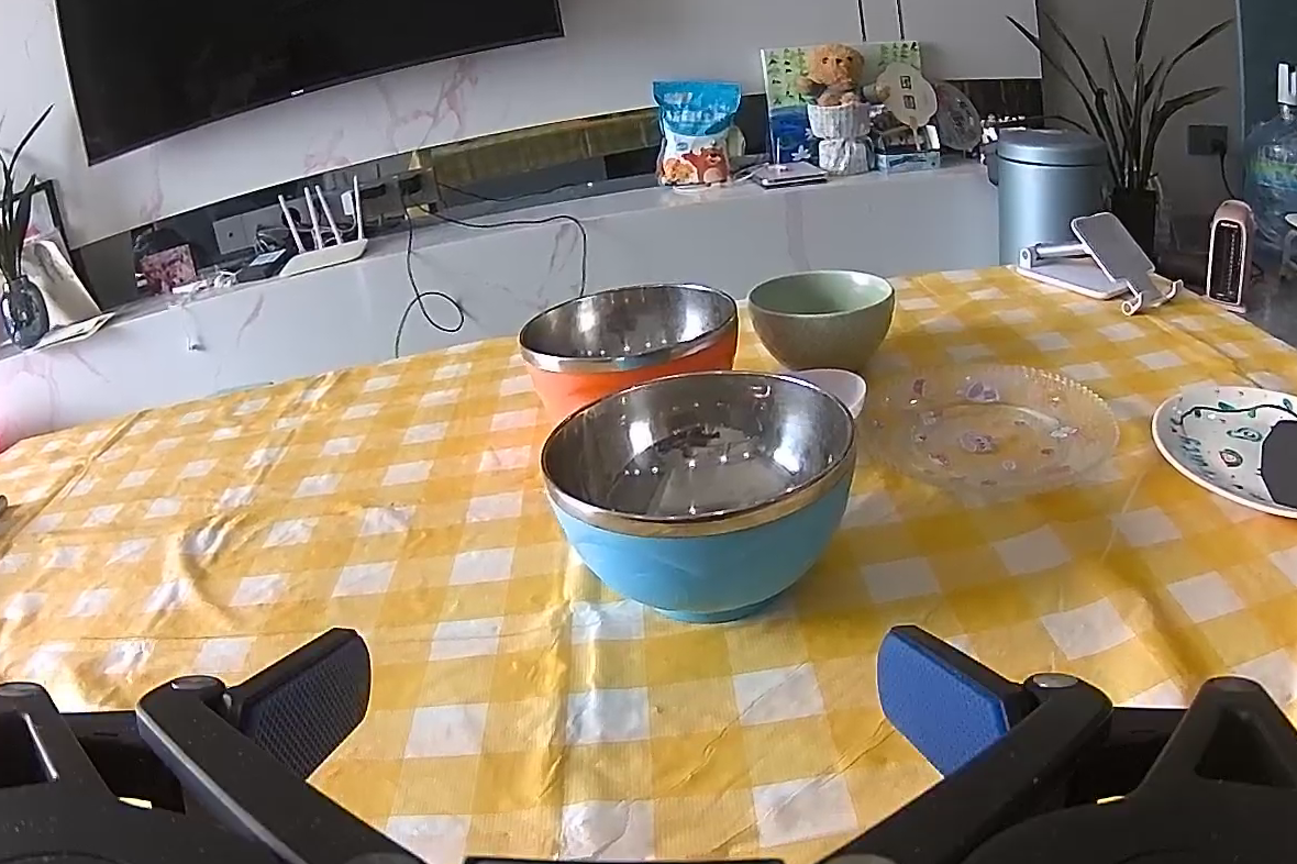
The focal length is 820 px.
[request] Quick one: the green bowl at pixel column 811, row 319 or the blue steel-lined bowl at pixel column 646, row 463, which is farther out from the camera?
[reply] The green bowl.
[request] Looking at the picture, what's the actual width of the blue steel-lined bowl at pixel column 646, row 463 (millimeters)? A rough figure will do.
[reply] 110 millimetres.
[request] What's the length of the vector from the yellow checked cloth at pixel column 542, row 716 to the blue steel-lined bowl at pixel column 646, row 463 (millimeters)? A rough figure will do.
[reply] 119 millimetres.
